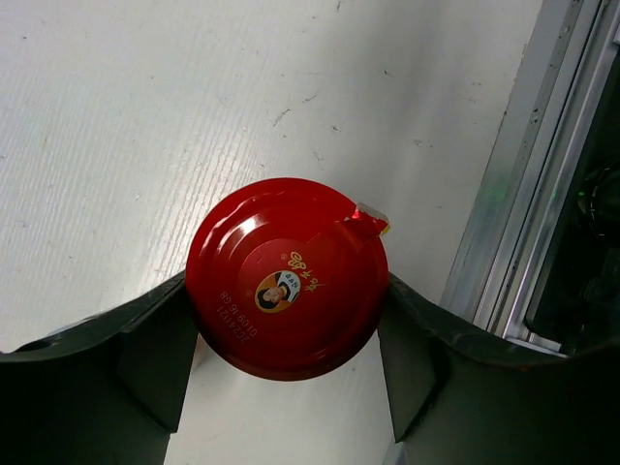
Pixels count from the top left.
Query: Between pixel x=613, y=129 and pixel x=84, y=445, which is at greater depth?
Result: pixel x=613, y=129
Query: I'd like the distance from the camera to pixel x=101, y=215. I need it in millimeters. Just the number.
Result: 254
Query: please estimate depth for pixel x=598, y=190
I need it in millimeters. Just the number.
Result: 237
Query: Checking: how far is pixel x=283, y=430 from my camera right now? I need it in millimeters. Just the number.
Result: 256
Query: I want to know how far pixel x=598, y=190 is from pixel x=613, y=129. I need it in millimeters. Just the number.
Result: 48
